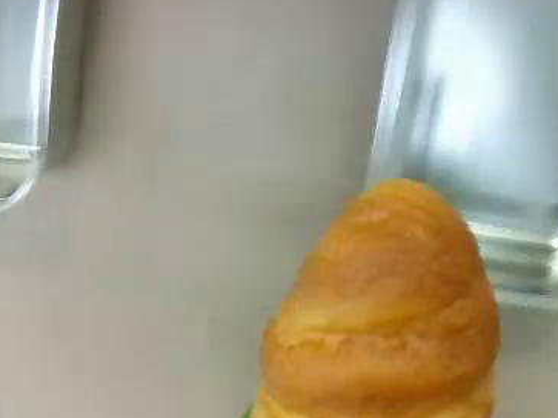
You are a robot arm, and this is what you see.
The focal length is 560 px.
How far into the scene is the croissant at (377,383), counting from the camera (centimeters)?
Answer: It's roughly 8.3 centimeters from the lens.
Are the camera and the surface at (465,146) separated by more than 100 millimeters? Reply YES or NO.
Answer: YES
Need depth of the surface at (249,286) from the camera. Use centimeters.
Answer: The depth is 28.0 centimeters.
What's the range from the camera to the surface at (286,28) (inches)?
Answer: The camera is 9.5 inches from the surface at (286,28).
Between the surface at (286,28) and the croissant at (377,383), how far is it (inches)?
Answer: Just about 7.6 inches.
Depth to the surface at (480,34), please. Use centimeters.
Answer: The camera is 23.0 centimeters from the surface at (480,34).
